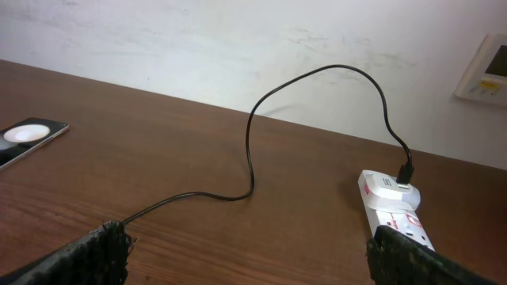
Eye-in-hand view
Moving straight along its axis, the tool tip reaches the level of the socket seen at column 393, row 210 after 20.3 cm.
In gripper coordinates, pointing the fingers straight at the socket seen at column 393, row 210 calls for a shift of 18.9 cm right and 15.5 cm down.
